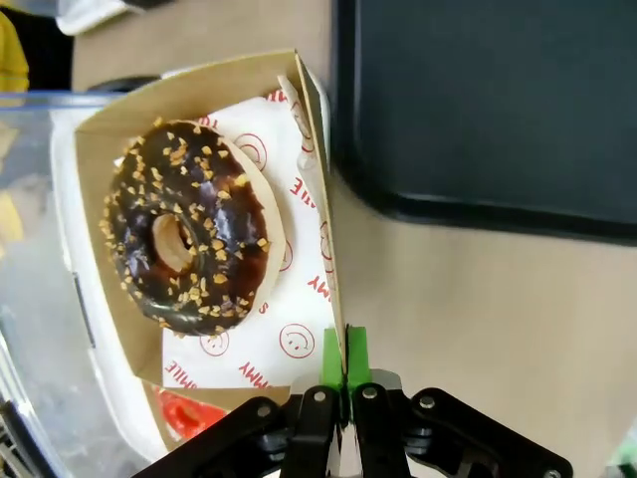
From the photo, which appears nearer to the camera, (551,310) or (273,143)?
(273,143)

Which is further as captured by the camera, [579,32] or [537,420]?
[537,420]

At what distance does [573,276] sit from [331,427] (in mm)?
216

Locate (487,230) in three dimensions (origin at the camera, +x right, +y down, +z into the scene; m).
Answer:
(0.105, -0.018, 0.217)

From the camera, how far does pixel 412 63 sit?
20.0cm

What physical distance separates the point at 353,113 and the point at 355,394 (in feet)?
0.592

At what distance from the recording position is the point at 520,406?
0.251 metres

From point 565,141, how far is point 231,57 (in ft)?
0.794

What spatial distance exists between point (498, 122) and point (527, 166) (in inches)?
1.31

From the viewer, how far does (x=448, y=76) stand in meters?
0.196

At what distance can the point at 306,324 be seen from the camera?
0.169m

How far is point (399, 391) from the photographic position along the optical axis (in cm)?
10.3

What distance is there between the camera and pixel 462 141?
207mm

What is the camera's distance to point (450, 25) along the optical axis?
7.25 inches

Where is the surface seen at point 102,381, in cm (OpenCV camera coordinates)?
(-29.4, 16.3, 39.0)

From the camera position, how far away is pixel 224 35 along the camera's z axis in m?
0.232

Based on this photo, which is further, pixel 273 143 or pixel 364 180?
pixel 364 180
